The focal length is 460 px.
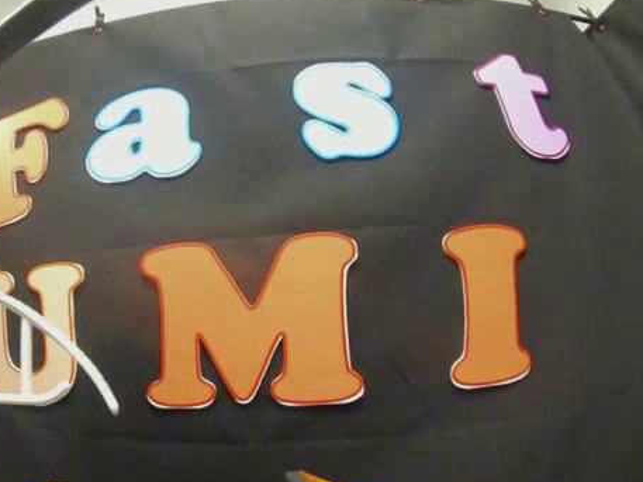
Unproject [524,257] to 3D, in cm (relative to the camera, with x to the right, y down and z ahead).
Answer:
(36.9, 2.1, 75.0)

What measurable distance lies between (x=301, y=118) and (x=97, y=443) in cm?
80.7

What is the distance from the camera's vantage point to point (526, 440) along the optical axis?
0.682m

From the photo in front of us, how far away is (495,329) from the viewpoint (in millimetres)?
724

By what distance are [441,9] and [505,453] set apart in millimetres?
1020

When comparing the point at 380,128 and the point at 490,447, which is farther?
the point at 380,128

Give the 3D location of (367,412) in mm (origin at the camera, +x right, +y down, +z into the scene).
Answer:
(94, 315, 706)

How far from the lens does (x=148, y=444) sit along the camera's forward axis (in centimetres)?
70.0

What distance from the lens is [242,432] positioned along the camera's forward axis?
707 millimetres

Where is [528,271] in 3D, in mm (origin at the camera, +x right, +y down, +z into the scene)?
(377, 47, 745)

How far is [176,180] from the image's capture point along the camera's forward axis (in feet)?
2.624

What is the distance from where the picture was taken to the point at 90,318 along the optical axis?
2.451 feet

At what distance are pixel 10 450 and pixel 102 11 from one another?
1.327 meters

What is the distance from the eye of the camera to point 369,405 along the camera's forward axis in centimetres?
70.9

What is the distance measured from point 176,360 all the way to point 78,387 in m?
0.224

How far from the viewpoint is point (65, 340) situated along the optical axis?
0.808 feet

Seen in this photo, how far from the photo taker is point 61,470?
26.79 inches

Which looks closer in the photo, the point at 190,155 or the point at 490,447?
the point at 490,447

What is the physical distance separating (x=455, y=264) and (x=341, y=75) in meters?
0.451

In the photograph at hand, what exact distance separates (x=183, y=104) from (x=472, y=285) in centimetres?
65.8
